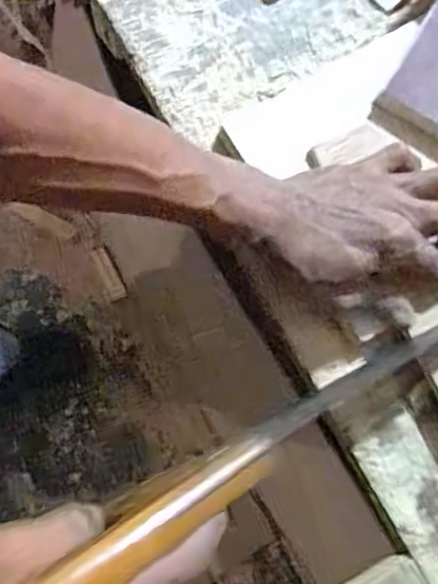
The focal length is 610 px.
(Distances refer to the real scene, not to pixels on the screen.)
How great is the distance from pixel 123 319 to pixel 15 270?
9.78 inches

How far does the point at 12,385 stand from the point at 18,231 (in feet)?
1.028

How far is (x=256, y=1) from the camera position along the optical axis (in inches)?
17.93

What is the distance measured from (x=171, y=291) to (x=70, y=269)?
214 mm

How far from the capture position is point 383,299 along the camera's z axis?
1.327ft

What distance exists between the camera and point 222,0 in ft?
1.483

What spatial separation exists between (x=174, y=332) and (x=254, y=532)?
38.9cm

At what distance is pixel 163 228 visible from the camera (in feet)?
4.076

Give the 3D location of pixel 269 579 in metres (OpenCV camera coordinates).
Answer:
(0.077, 0.509, 1.226)

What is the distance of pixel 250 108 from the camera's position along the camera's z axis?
0.444 meters

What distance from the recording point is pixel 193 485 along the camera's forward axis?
308 mm

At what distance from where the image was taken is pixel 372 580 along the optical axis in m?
0.436

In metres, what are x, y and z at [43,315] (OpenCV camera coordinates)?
(-0.360, 0.045, 1.222)

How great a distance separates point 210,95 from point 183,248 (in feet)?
2.679

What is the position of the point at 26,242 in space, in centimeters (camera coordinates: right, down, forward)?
(-40.7, -10.4, 123.8)

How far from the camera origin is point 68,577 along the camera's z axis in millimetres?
275

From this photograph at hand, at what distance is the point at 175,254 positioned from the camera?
125.2 cm

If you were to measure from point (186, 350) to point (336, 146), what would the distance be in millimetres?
865
